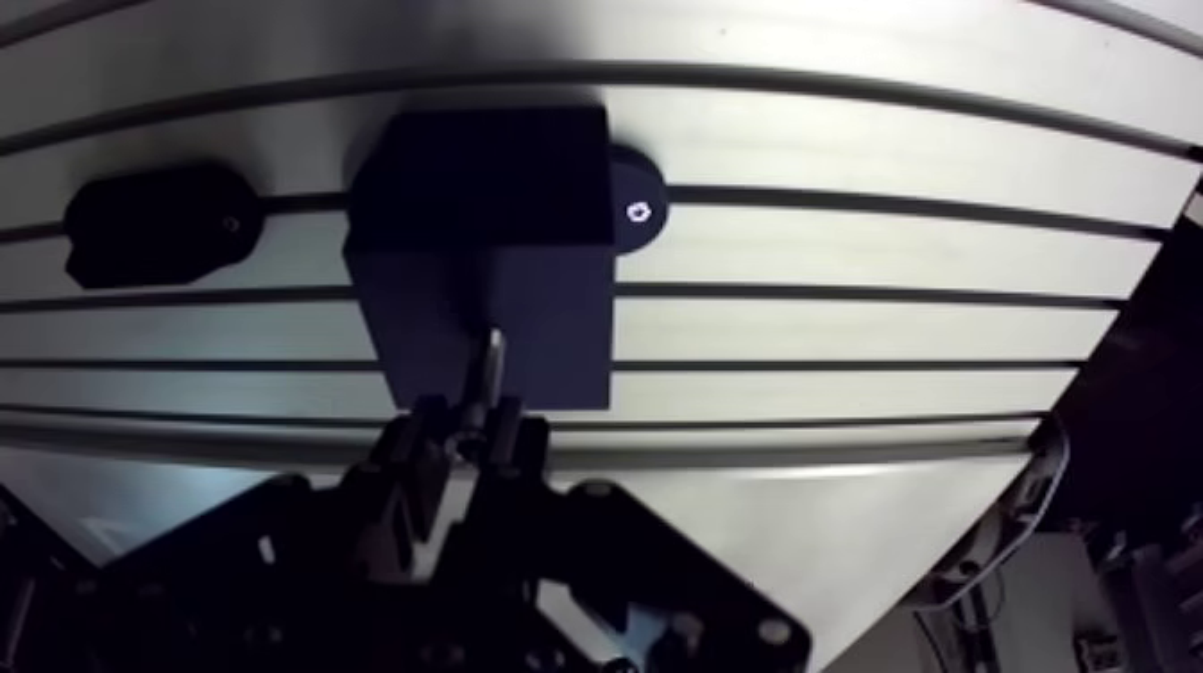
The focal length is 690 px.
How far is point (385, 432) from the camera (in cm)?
15.7
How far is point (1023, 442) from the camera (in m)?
0.384
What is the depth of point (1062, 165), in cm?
22.8
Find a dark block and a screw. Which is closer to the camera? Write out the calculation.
Dark block: pixel (478, 251), depth: about 18.0 cm
Screw: pixel (636, 208), depth: about 24.1 cm
Depths: 18.0 < 24.1
Answer: dark block
